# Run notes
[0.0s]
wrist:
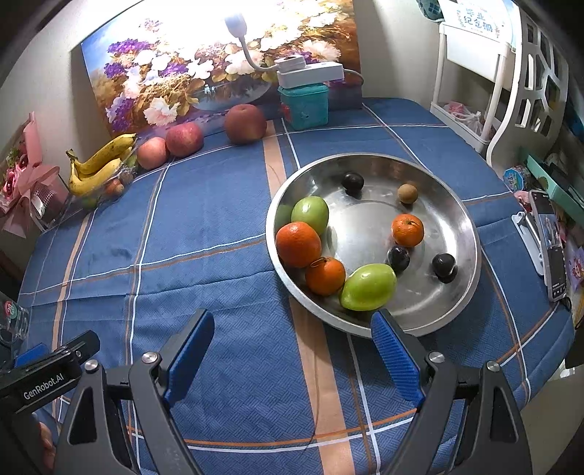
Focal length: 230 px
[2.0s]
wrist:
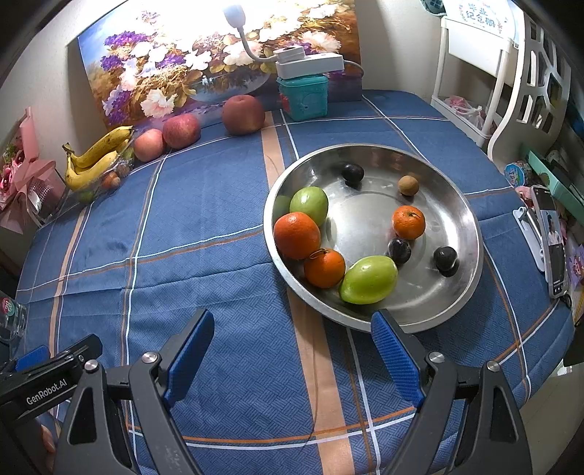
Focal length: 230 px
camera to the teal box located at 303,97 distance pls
31.9 cm.
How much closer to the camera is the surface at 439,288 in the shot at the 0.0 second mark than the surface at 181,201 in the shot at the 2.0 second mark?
9.3 cm.
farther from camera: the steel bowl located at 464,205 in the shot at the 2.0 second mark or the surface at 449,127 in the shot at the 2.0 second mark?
The surface at 449,127 in the shot at the 2.0 second mark.
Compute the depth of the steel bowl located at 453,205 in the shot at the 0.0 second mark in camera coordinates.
21.4 cm.
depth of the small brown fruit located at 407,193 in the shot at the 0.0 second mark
24.1 cm.
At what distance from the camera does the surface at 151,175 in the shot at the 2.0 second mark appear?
33.4 cm.
